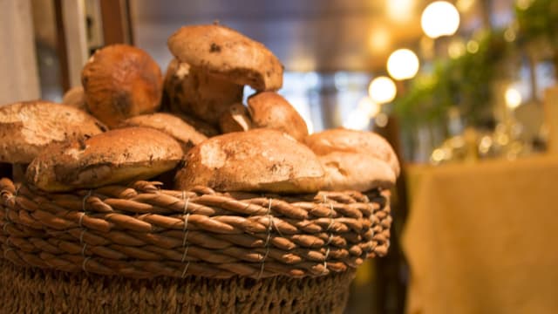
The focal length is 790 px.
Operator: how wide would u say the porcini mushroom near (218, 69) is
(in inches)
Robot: Roughly 3.5 in.
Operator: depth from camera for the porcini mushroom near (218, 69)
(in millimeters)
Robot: Roughly 606 mm.
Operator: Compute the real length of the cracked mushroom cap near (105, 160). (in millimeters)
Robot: Maybe 101 mm.
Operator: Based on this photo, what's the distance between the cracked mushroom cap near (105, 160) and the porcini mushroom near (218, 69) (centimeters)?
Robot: Estimated: 13.8 cm.
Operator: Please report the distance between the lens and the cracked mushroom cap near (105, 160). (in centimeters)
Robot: About 50.7 cm.
